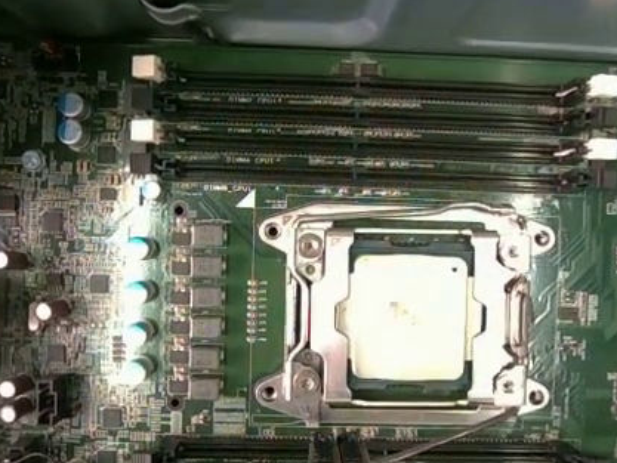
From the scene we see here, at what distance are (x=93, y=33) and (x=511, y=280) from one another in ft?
0.543

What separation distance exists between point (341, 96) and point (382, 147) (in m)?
0.023

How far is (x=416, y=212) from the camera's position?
20.6 cm

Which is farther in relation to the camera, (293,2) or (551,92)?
(551,92)

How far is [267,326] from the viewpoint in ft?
0.670

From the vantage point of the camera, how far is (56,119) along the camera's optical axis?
20.5 cm

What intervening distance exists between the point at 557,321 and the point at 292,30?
0.138 m

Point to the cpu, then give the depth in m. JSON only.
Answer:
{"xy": [410, 318], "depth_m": 0.199}

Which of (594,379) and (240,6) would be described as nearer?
(240,6)

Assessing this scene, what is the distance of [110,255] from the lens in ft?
0.666

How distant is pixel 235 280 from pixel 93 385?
0.203 feet

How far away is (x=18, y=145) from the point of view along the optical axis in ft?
0.668

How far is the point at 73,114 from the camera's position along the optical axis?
0.644 ft

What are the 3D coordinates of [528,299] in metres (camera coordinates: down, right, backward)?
(0.024, 0.077, -0.203)

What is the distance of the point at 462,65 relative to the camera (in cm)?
20.8

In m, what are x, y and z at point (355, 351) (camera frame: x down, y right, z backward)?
(0.041, 0.016, -0.199)

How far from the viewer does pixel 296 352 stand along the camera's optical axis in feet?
0.655
